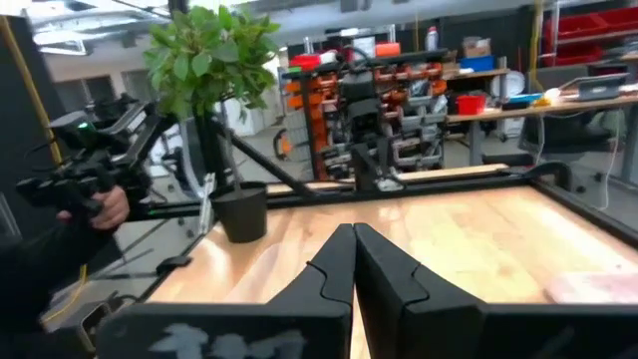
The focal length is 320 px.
pixel 521,36 z distance from camera ... 4.00 m
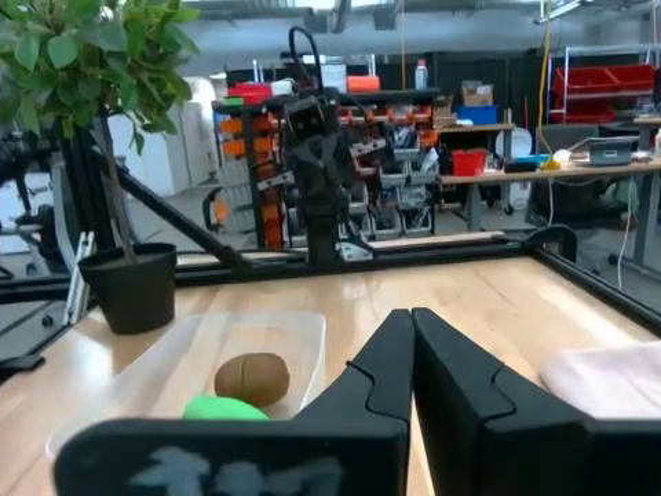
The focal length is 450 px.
pixel 50,248 z distance from camera ... 2.42 m
